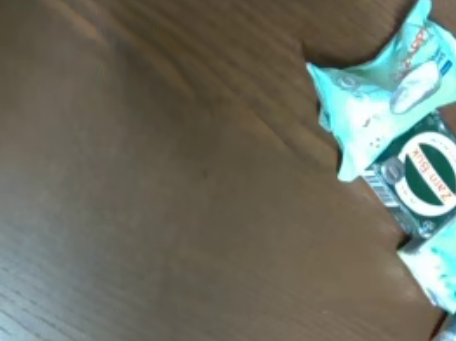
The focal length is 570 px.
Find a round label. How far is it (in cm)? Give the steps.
Position in the image: (437, 174)
Opposite edges: (431, 133), (431, 216)
Size in the image = 216 − 133 = 83 px
True size ≈ 5.6 cm
Depth = focal length × true size ÷ size in the image = 570 × 5.6 ÷ 83 = 38.5 cm
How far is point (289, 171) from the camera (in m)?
0.377
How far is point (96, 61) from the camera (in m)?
0.348
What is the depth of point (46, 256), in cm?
34.1
